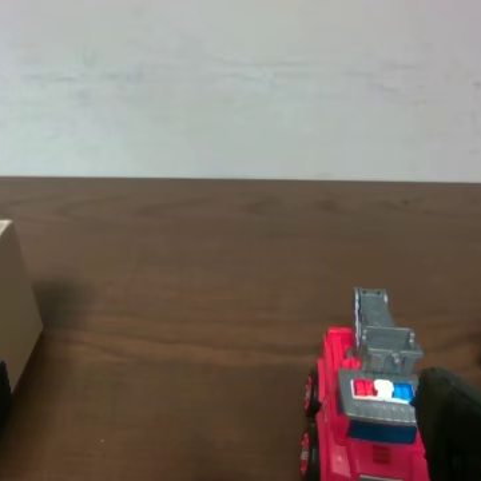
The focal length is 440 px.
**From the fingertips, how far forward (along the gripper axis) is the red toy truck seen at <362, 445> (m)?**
0.080

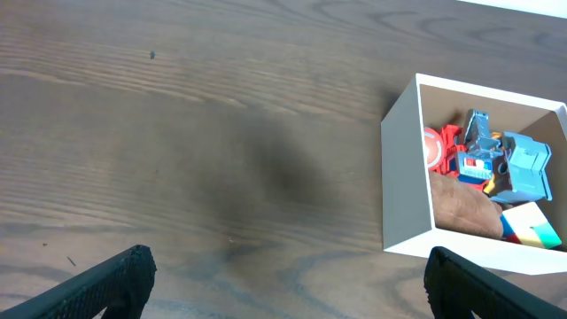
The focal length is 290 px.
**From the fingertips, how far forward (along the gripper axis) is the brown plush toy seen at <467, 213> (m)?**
0.168

